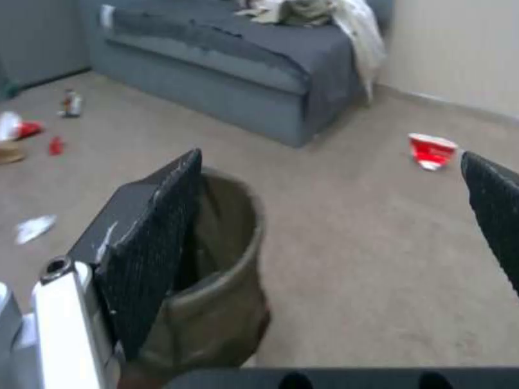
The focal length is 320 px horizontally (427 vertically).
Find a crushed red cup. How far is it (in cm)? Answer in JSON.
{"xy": [431, 152], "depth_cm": 110.0}
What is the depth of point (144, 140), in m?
1.22
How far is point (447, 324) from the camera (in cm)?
65.6
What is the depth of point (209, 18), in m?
1.36
